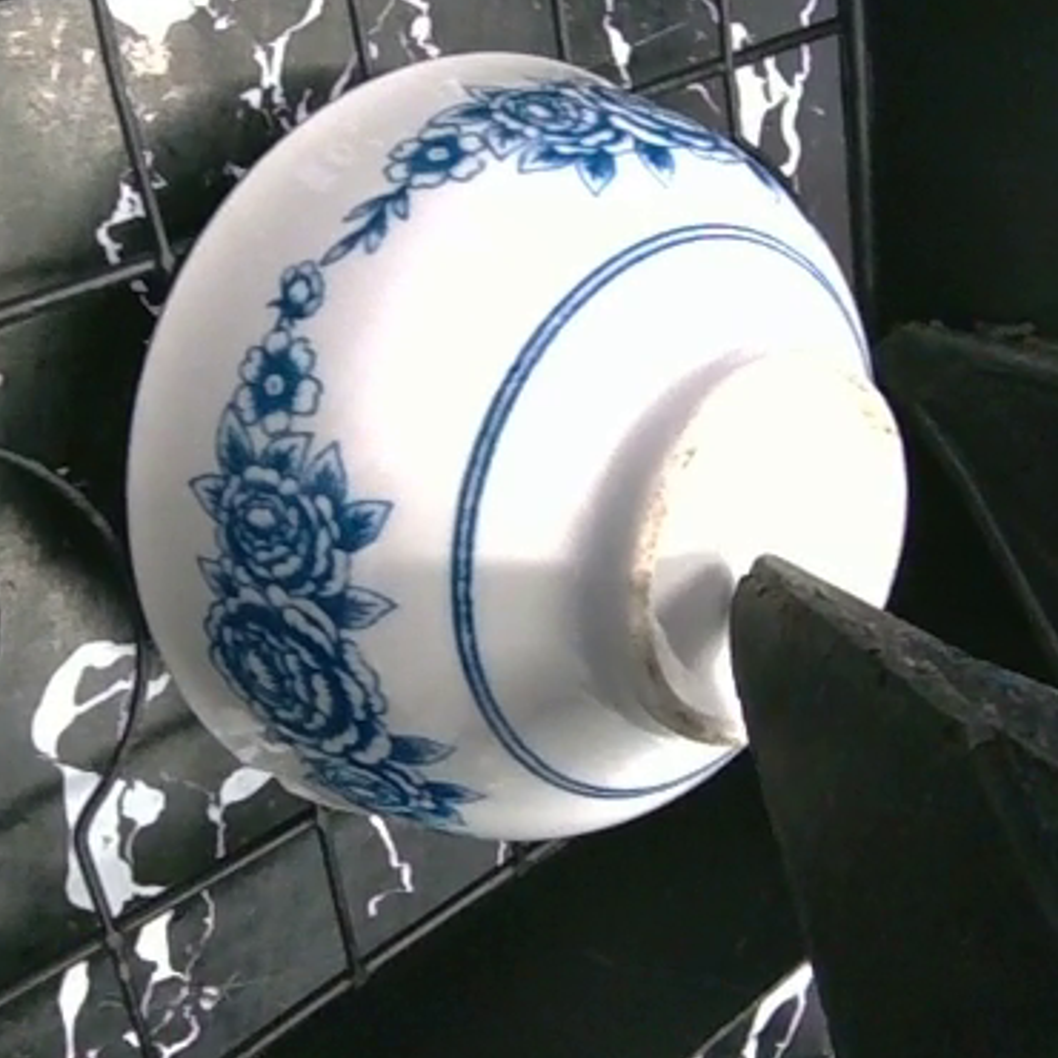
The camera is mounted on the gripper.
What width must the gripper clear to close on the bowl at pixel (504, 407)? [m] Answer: 0.102 metres
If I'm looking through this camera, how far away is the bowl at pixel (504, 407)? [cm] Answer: 13.5 centimetres
